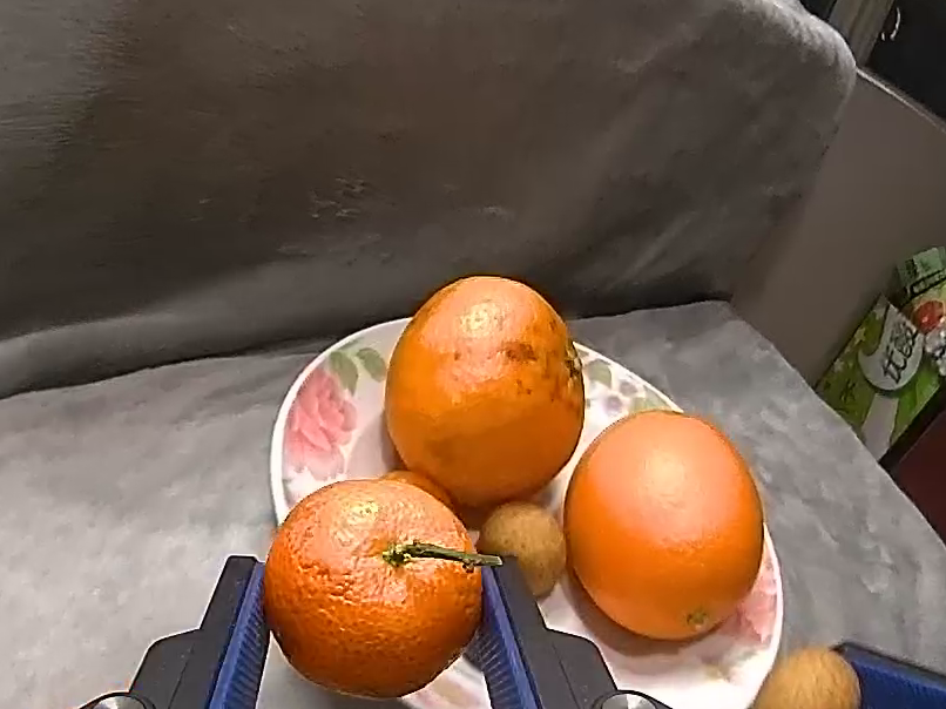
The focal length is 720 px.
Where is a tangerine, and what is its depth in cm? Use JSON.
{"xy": [371, 603], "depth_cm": 10.1}
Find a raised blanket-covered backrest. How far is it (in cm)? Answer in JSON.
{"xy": [34, 79], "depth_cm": 16.6}
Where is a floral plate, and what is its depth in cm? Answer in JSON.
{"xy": [311, 419], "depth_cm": 22.2}
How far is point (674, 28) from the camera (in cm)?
26.3
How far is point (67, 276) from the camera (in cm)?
22.4
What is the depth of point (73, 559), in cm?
19.0
